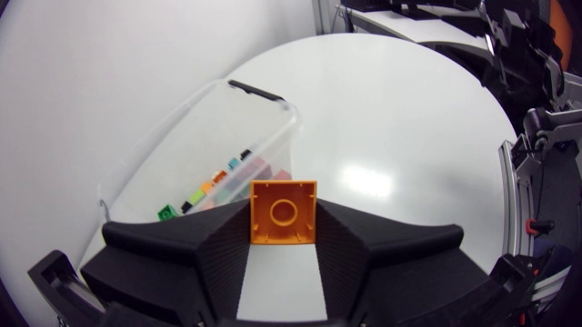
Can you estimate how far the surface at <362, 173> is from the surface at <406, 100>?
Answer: Around 26.1 cm.
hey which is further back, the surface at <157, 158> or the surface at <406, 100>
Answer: The surface at <406, 100>.
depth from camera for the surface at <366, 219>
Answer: Around 6.2 cm.
